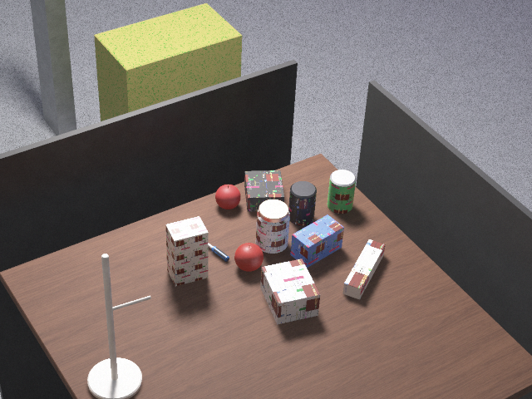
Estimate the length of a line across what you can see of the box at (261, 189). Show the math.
Actual size ~ 10.8 cm
Edge pixels: (246, 191), (283, 187)
Size in the image = sqrt((283 - 246)**2 + (191 - 187)**2) = 37 px
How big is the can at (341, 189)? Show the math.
Actual size ~ 12.6 cm
Edge pixels: (339, 213), (343, 169)
Size in the image = sqrt((343 - 339)**2 + (213 - 169)**2) = 44 px
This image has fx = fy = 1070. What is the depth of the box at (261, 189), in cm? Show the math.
Distance from the camera = focal length * actual size / size in the image = 1070 * 10.8 / 37 = 312.3 cm
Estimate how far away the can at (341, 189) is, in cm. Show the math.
Distance from the camera = focal length * actual size / size in the image = 1070 * 12.6 / 44 = 306.4 cm
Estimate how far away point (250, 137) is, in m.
3.322
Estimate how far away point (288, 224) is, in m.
2.889
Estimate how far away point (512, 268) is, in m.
2.917
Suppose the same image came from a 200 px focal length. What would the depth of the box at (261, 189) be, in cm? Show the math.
Distance from the camera = focal length * actual size / size in the image = 200 * 10.8 / 37 = 58.4 cm
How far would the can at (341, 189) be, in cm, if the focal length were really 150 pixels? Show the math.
Distance from the camera = focal length * actual size / size in the image = 150 * 12.6 / 44 = 43.0 cm
